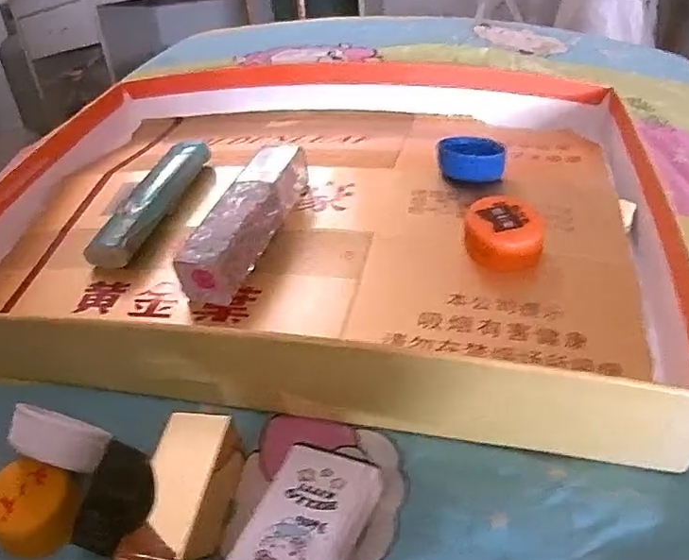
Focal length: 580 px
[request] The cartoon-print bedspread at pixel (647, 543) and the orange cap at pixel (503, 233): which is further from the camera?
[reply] orange cap
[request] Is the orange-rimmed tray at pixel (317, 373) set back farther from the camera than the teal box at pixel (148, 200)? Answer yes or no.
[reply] No
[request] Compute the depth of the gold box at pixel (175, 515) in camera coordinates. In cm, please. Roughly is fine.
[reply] 13
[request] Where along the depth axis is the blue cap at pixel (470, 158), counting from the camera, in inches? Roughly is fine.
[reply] 9
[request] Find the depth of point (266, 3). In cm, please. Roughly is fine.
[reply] 166
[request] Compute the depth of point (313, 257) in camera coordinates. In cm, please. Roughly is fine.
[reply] 22
